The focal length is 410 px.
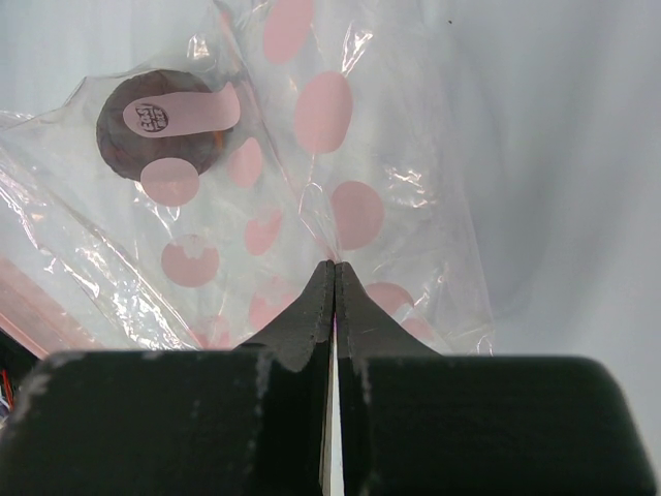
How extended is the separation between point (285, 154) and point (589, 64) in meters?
0.167

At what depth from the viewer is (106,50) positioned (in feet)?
1.066

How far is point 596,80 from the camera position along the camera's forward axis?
0.160 meters

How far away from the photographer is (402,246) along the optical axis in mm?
213

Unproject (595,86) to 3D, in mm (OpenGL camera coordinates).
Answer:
(117, 73, -161)

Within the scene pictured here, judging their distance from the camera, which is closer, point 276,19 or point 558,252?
point 558,252

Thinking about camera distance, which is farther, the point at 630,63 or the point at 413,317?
the point at 413,317

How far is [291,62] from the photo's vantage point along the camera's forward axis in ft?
0.769

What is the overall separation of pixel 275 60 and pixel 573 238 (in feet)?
0.657

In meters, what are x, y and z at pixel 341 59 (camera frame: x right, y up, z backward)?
(0.007, 0.111, -0.217)

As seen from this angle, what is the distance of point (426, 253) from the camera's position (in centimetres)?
20.7

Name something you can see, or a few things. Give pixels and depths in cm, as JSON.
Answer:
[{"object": "zip-top bag", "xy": [311, 207], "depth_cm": 23.4}]

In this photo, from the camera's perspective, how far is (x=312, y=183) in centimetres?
23.5

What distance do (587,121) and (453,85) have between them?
64mm

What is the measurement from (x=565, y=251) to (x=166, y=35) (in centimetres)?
31.0

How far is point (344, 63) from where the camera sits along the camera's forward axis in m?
0.217

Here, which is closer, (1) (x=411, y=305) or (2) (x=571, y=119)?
(2) (x=571, y=119)

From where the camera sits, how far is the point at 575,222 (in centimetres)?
17.1
